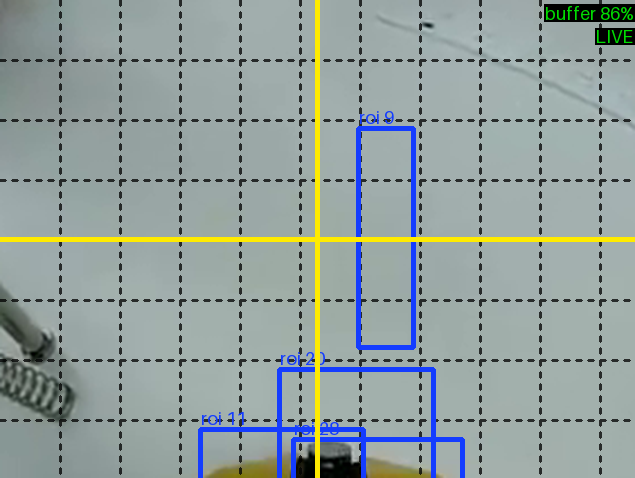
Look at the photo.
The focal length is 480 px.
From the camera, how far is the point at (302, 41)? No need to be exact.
34 cm
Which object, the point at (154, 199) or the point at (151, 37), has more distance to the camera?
the point at (151, 37)
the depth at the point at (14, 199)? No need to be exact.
24 cm
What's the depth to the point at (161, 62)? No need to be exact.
33 cm
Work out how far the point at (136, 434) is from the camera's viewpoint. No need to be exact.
16 cm
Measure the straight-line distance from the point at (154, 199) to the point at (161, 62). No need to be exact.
15 cm
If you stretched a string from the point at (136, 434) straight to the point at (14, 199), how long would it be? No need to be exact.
16 cm
